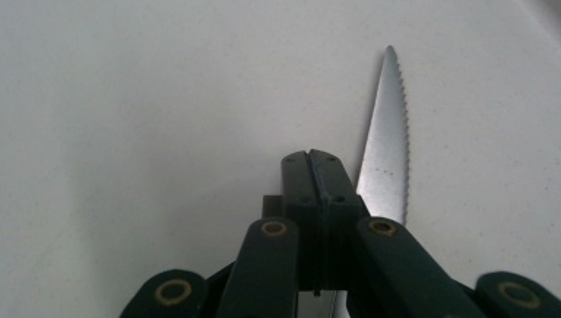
farther from viewpoint the spot at pixel (41, 107) vs the knife at (387, 149): The spot at pixel (41, 107).
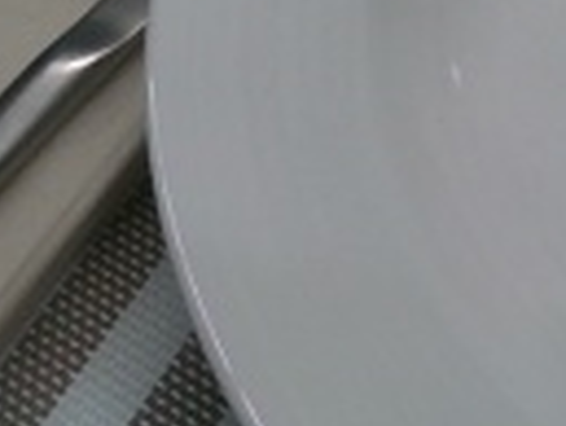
farther from viewpoint the spot at pixel (454, 388) vs the utensil at (50, 111): The utensil at (50, 111).
